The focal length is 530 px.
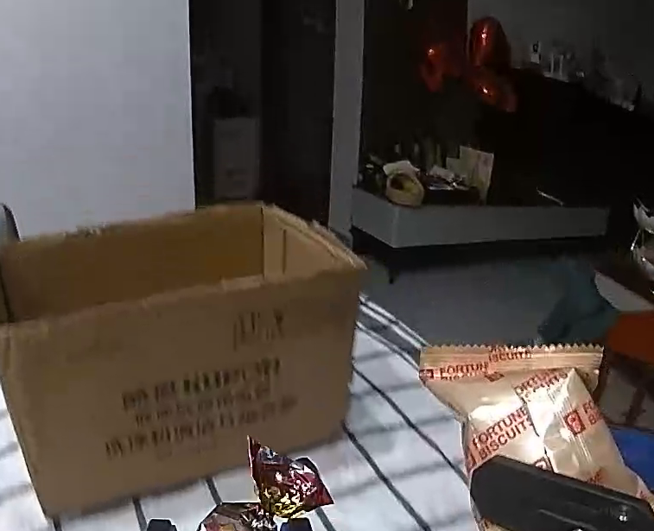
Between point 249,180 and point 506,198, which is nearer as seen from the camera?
point 506,198

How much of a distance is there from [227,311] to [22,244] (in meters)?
0.179

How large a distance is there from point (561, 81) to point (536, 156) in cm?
54.4

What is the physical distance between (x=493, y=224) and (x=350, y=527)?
260.8 cm

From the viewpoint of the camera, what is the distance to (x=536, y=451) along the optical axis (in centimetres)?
13.7

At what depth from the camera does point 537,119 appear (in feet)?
9.712

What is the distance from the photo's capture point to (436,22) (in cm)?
254.2

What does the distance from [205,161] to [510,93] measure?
2007 mm

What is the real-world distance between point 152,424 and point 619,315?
536 mm

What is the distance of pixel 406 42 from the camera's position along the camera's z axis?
252.0 centimetres

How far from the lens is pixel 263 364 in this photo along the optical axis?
1.069 feet

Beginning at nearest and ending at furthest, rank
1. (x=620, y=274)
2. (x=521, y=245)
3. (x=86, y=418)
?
(x=86, y=418)
(x=620, y=274)
(x=521, y=245)

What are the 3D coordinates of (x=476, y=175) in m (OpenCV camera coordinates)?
(0.782, -0.493, 2.692)

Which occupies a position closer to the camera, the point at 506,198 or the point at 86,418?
the point at 86,418

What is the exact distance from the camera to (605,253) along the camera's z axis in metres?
3.479

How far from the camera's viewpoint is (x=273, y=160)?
3527 mm

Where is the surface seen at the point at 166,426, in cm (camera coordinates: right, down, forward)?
(-9.9, 9.8, 30.7)

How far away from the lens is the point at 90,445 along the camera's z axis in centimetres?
28.1

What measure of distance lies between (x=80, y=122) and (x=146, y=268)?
1.070 m

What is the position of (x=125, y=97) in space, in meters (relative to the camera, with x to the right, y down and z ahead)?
(-0.508, -0.478, 1.315)

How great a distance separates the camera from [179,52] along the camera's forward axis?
4.417ft

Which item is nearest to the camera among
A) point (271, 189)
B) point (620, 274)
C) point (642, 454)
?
point (642, 454)

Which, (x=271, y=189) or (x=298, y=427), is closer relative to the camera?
(x=298, y=427)
